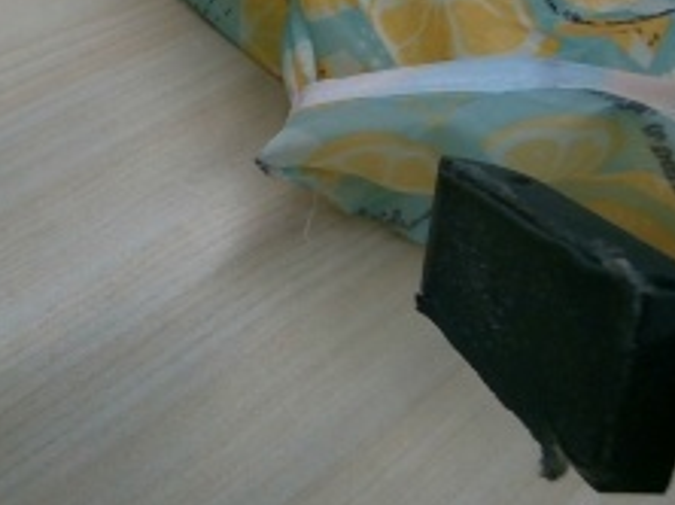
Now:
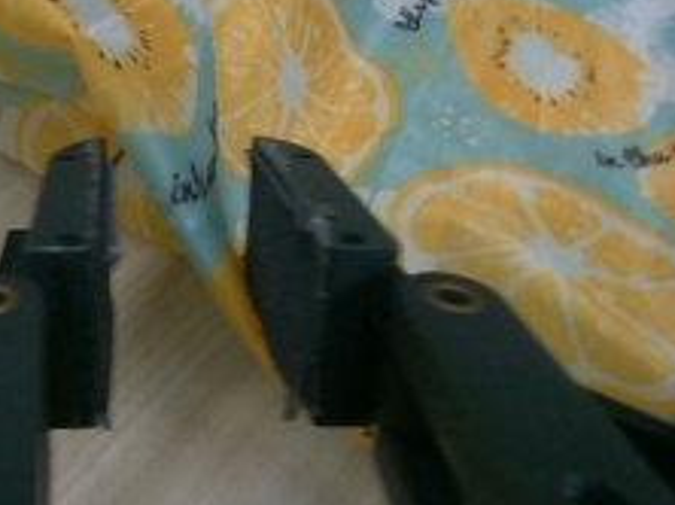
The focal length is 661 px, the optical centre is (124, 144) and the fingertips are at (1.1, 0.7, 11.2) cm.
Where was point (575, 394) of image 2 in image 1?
[659, 259]
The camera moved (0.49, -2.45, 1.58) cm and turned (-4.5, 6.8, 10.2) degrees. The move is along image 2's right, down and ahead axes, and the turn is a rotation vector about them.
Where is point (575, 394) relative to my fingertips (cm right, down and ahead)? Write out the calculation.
Match in image 1: (659, 259)
Lens distortion: small
Corrected for the turn = (659, 259) rotated by (4.5, -6.8, -10.2) degrees = (544, 118)
Shift in y = 118 - 394 = -276 px
Pixels from centre = 118 - 144 = -26 px
Depth = (focal length · move down - pixels from centre · move ahead) / shift = (661 · (-2.45) - (-26) · 1.58) / (-276) = (-1619.45 - (-41.08)) / (-276) = -1578.37 / (-276) = 5.7 cm
Right of the camera = (x - centre x) · depth / focal length = (575 - 124) · 5.7 / 661 = 3.9 cm
Down from the camera = (y - centre y) · depth / focal length = (394 - 144) · 5.7 / 661 = 2.2 cm
Offset = (right, down, depth) - fingertips = (3.9, 2.2, 5.7) - (1.1, 0.7, 11.2) = (2.8, 1.5, -5.5) cm
Between the fingers? no
